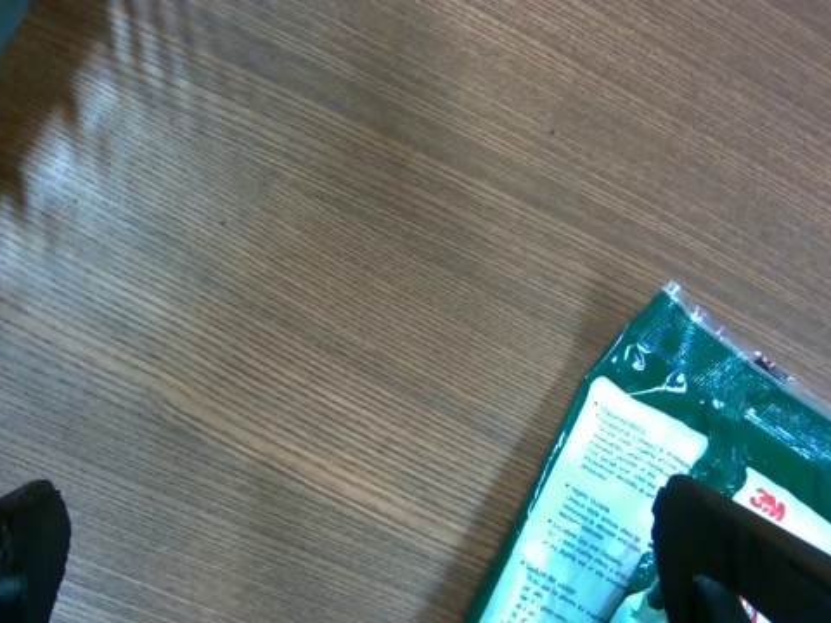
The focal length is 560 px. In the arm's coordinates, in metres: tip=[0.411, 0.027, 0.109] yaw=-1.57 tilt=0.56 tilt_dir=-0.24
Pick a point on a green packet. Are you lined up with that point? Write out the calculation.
Green packet: pixel (689, 407)
Going straight down, the gripper lands at: (312, 427)
Offset right in the picture ≈ 0.153 m
Offset up in the picture ≈ 0.007 m
Picture right, in the arm's axes = (cos(yaw), sin(yaw)) = (cos(-1.57), sin(-1.57)) = (0.001, -1.000)
Picture up, in the arm's axes = (-sin(yaw), cos(yaw)) = (1.000, 0.001)
Move = offset right × picture right + offset up × picture up = 0.153 × (0.001, -1.000) + 0.007 × (1.000, 0.001) = (0.007, -0.153) m
Goal = tip + move = (0.411, 0.027) + (0.007, -0.153) = (0.418, -0.126) m
Distance to move = √(0.007² + (-0.153)²) = 0.153 m
Lined up (within 0.02 m)? 0.153 ≥ 0.02, so no
